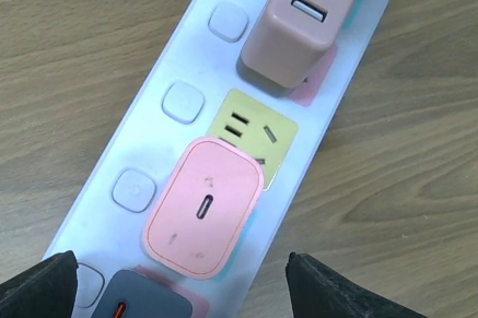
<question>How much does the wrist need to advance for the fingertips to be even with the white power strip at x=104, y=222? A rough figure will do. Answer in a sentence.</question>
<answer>Along the tool axis, the white power strip at x=104, y=222 sits beyond the tool tip by 2 centimetres.</answer>
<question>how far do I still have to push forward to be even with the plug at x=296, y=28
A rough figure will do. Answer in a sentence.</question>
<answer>Measured along the approach axis, the fingertips are short of the plug at x=296, y=28 by 5 centimetres.</answer>
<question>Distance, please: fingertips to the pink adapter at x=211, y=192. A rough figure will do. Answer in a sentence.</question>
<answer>Measured at the fingertips, my distance to the pink adapter at x=211, y=192 is 3 centimetres.</answer>
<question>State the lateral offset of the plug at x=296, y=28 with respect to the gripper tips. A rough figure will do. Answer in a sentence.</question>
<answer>The side-to-side move that centers the gripper on the plug at x=296, y=28 is 4 centimetres right.</answer>
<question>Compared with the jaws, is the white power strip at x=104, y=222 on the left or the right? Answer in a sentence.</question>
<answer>Relative to the gripper, the white power strip at x=104, y=222 is on the left.</answer>
